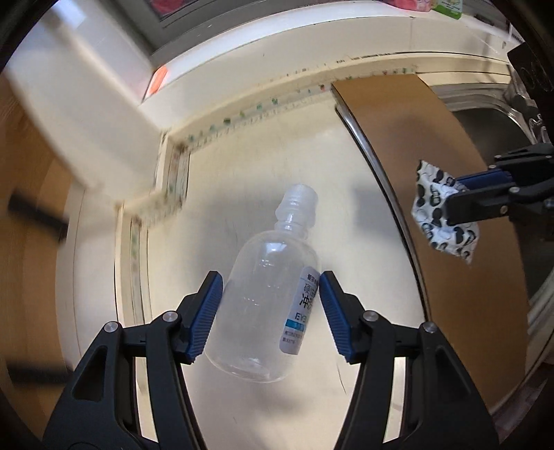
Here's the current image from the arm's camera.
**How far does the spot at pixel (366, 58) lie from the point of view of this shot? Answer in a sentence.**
I'd estimate 25.9 cm.

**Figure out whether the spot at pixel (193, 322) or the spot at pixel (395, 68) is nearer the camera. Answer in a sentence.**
The spot at pixel (193, 322) is closer to the camera.

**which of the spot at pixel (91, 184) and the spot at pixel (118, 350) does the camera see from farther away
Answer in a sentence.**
The spot at pixel (91, 184) is more distant.

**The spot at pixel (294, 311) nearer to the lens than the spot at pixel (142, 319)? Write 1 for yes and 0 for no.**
1

